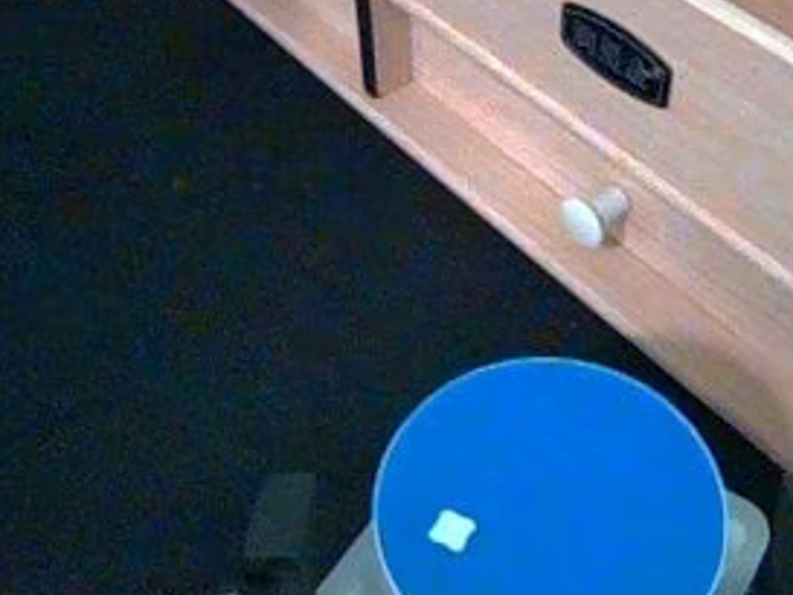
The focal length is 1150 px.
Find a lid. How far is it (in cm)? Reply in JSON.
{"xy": [550, 518], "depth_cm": 16.8}
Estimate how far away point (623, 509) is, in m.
0.169
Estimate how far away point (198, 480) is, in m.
0.238
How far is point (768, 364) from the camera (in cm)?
24.5
